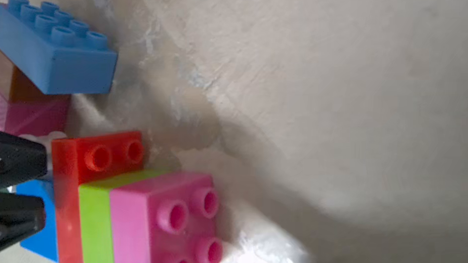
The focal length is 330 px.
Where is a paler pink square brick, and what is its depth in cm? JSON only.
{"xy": [163, 211], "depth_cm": 10.1}
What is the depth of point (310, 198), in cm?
10.3
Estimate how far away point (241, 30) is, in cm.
11.7
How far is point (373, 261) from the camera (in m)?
0.092
